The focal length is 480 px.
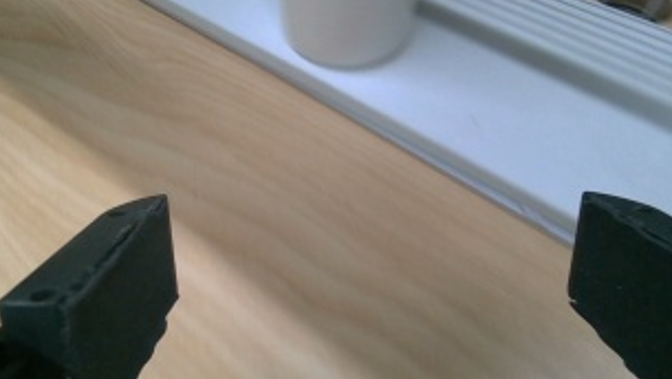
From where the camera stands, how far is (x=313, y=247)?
0.192 metres

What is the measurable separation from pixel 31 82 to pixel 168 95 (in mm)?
71

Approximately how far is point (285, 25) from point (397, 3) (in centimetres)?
5.7

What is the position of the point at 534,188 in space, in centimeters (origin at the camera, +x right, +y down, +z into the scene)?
(8.1, -0.1, 19.7)

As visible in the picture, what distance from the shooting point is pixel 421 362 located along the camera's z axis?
169mm

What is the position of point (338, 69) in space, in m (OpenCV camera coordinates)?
(0.001, -0.060, 0.238)

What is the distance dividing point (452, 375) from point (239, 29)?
0.195m

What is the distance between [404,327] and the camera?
0.176 metres

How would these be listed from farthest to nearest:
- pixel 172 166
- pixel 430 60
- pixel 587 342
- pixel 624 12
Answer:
pixel 624 12, pixel 430 60, pixel 172 166, pixel 587 342

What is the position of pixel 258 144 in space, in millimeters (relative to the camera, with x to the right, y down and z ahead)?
(-36, -21, 221)

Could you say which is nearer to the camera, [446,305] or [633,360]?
[633,360]

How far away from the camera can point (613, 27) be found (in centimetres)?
27.5

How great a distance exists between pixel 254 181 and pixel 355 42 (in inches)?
3.32

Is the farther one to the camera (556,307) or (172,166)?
(172,166)

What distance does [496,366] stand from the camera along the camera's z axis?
0.169 m

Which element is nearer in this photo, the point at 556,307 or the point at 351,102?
the point at 556,307

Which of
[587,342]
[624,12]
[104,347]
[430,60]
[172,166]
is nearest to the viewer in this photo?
[104,347]

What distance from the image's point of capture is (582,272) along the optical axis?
0.088 m

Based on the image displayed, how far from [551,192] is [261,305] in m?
0.124

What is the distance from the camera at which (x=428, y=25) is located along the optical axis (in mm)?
267

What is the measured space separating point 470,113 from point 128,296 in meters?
0.186

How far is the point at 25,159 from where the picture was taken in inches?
8.26

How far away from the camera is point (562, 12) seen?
0.925 feet
